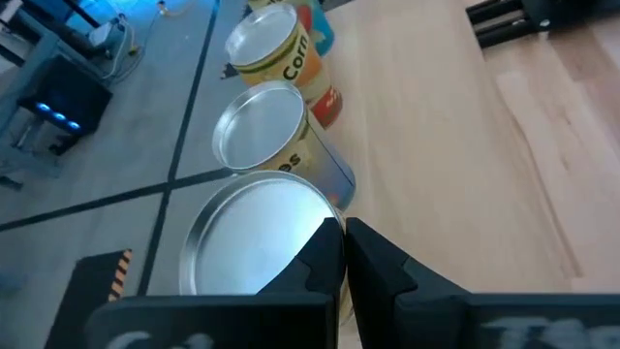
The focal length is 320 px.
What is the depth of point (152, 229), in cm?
178.8
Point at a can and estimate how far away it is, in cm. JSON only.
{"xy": [269, 137], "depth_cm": 18.7}
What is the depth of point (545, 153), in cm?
34.0
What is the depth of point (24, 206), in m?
2.56
